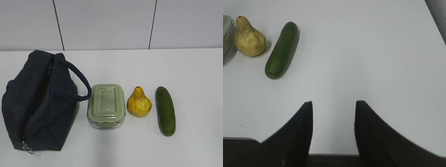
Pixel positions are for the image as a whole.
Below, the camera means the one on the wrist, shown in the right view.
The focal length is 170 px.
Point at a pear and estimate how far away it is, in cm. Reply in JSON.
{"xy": [249, 38], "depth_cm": 39.0}
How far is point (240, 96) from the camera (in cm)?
37.1
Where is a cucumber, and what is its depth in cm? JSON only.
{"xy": [281, 49], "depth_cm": 39.5}
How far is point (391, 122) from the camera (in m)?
0.34
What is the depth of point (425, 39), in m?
0.47
